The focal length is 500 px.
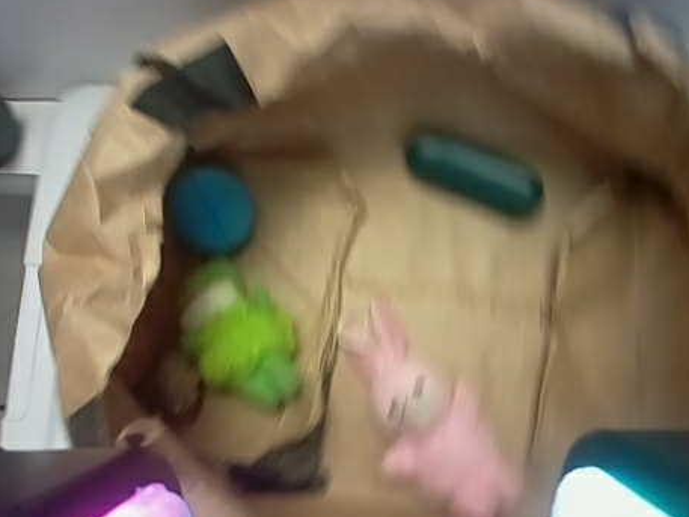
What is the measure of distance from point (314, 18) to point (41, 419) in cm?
23.7

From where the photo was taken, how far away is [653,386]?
0.753ft

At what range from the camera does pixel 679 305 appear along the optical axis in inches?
9.11

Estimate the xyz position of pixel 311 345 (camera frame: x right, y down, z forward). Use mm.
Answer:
(-16, 42, 242)

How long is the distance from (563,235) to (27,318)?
0.951 ft

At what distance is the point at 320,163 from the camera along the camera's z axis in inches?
10.50

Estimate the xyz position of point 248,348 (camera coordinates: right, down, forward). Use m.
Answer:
(-0.042, 0.039, 0.217)

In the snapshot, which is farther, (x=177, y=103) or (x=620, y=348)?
(x=620, y=348)

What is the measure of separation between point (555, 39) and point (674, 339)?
0.502 ft

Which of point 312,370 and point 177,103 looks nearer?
point 177,103

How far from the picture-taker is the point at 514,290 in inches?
9.88

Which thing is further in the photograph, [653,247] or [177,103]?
[653,247]

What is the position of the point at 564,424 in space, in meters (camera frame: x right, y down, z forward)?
(0.108, 0.080, 0.232)

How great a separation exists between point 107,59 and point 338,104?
5.08 inches

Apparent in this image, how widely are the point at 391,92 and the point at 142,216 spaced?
13.9 centimetres

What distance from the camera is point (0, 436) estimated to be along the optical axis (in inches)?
9.93

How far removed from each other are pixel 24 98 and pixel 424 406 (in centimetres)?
30.0

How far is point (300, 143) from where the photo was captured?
0.872ft

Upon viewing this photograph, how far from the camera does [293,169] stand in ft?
0.872

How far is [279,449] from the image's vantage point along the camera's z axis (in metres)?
0.230

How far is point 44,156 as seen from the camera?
29.2cm
